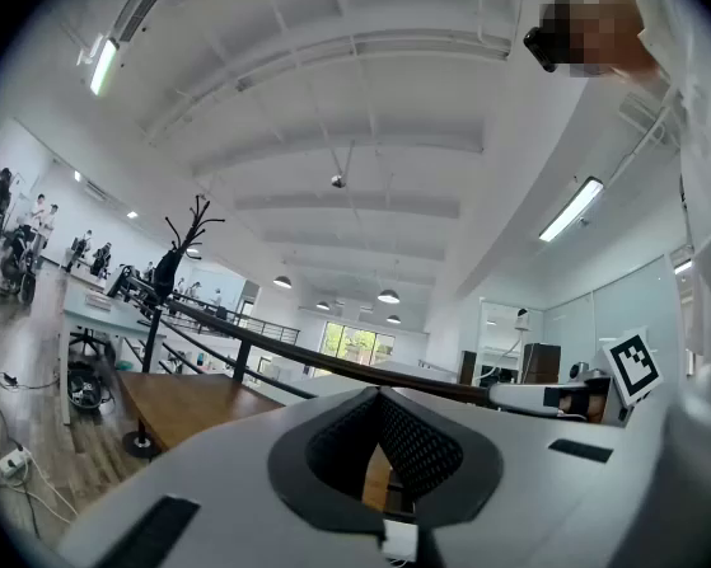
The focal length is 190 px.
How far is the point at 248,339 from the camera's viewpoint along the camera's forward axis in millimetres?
1107

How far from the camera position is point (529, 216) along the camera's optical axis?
40.85 inches

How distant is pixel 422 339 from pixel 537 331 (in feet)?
14.091

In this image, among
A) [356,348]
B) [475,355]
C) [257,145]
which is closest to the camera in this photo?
[475,355]

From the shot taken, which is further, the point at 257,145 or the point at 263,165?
the point at 263,165

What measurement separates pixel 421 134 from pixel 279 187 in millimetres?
3122

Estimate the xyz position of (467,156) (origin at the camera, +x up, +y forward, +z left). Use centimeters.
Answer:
(186.1, 221.0, -156.2)

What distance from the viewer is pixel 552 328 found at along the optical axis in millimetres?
2426

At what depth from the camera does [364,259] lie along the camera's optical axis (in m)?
5.627

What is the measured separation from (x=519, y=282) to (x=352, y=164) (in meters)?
3.823

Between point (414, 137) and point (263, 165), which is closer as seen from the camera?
point (414, 137)

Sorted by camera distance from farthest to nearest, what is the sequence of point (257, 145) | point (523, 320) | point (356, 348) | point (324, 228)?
point (356, 348) → point (324, 228) → point (257, 145) → point (523, 320)

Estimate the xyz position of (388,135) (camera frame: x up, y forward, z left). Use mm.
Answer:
(2120, 2320, -424)

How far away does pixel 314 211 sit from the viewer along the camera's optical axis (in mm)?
4393

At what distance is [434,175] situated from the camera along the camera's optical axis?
2728 millimetres

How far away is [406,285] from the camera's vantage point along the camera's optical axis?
6.234 metres

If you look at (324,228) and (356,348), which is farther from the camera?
(356,348)

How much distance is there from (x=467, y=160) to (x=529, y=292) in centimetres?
274.3

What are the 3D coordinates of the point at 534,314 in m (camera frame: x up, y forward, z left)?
(-0.588, 2.859, -3.542)

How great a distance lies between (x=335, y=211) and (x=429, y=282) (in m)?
3.506

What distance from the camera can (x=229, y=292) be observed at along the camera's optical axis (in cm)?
579.6

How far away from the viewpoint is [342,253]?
5616 millimetres

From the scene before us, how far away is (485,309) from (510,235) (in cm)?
251.8
